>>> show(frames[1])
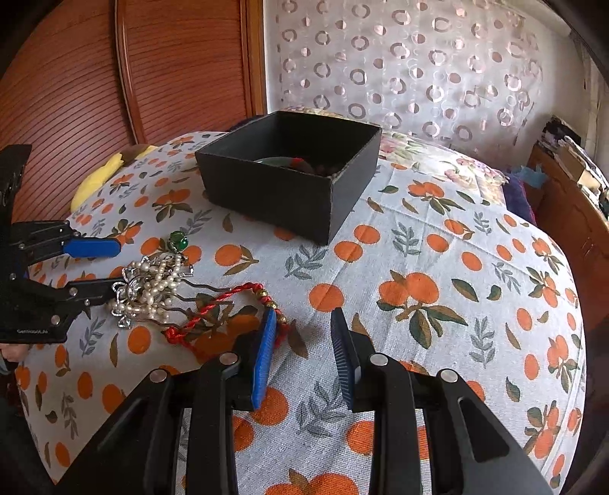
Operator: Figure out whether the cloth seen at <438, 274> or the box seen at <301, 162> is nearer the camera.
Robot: cloth
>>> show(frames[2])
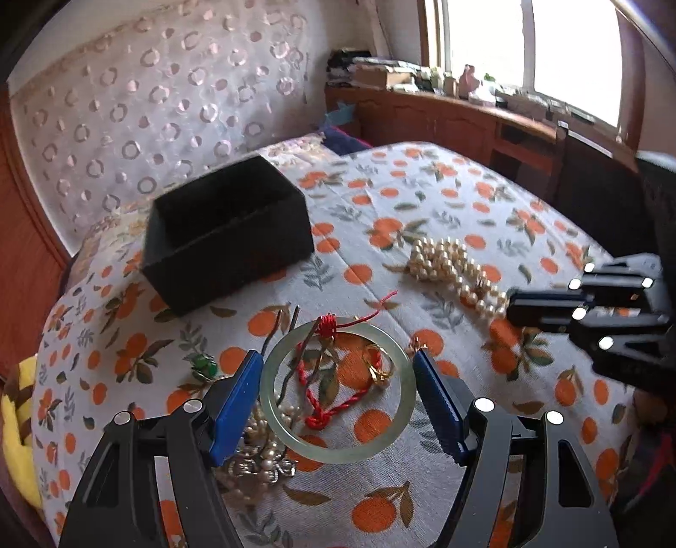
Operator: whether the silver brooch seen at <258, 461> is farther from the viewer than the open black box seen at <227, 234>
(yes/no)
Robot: no
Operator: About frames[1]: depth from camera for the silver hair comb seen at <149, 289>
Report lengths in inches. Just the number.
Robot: 5.3
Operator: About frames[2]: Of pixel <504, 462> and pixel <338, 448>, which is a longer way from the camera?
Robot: pixel <338, 448>
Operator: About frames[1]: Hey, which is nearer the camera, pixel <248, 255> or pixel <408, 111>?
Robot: pixel <248, 255>
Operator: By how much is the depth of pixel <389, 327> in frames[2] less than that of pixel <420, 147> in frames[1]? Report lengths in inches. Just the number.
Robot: 31.4
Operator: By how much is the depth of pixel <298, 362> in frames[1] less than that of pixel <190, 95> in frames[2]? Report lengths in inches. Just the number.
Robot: 47.0
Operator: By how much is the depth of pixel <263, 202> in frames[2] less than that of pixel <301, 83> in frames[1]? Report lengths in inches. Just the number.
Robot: 56.0
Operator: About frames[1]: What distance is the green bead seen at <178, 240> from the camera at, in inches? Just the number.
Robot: 6.6
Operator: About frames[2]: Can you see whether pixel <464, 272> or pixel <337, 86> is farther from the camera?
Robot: pixel <337, 86>
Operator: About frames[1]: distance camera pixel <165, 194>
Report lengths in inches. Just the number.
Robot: 9.1
